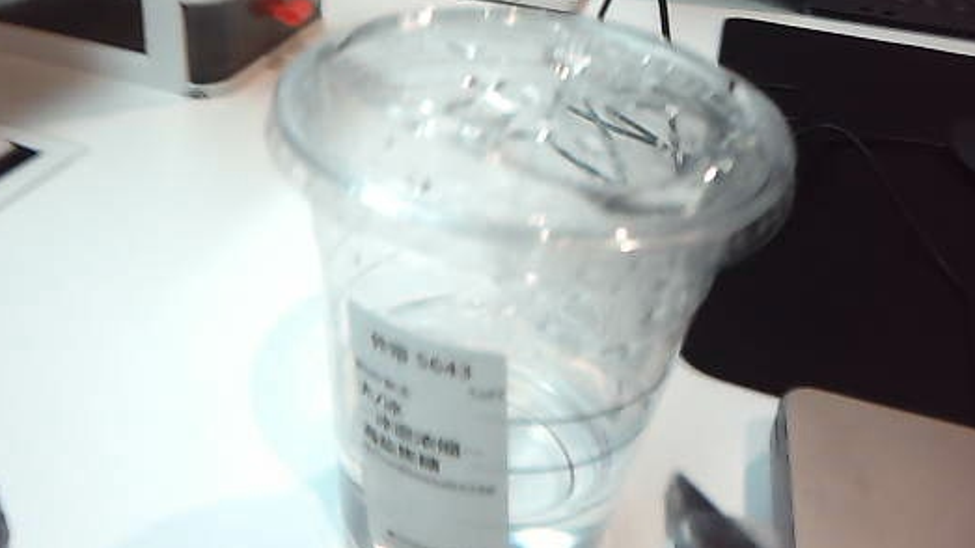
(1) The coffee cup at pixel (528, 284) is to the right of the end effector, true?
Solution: Yes
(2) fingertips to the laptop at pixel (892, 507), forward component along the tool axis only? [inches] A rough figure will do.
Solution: 3
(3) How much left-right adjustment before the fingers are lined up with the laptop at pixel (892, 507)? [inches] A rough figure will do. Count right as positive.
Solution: 5
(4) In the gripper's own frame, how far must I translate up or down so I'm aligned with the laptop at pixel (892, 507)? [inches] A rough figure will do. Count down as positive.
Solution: 4
